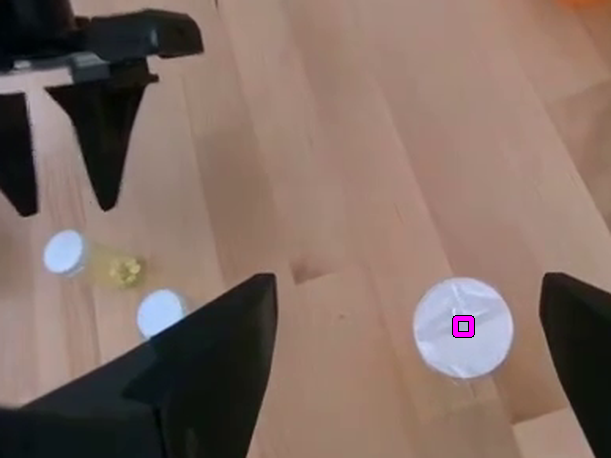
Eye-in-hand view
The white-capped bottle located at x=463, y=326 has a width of 1.8 inches.
